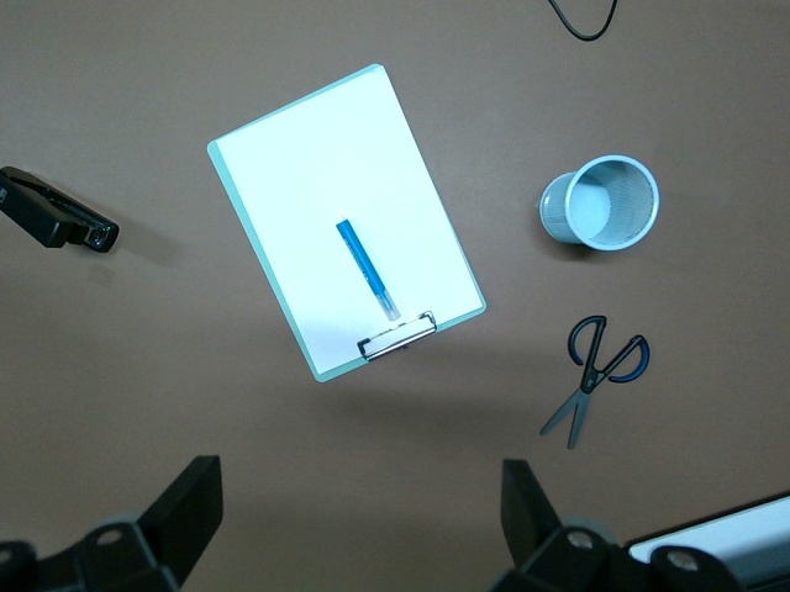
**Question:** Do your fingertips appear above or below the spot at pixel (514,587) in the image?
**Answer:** above

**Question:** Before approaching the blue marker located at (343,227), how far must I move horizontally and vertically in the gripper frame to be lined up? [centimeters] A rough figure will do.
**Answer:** 5 cm to the left / 10 cm up

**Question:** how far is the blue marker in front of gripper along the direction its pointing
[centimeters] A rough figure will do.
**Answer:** 40 cm

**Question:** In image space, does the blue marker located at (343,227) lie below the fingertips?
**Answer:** no

